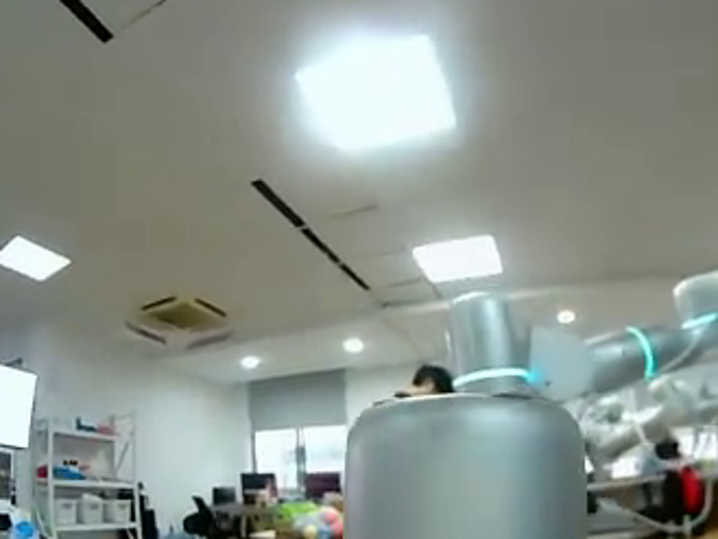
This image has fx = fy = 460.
Operator: What's the distance to the point at (193, 531) from the camera position? Answer in a sentence.
Robot: The point at (193, 531) sits 4.01 m from the camera.
Operator: Give the depth of the point at (142, 328) relative to the camera. Answer in a sentence.
Robot: The point at (142, 328) appears at a camera distance of 4.52 m.
Operator: Say whether the point at (474, 276) is located less than 2 m from the camera that shot this.
Robot: nope
Operator: depth of the point at (304, 332)
Answer in a sentence.
Robot: The distance between the lens and the point at (304, 332) is 4.72 m.
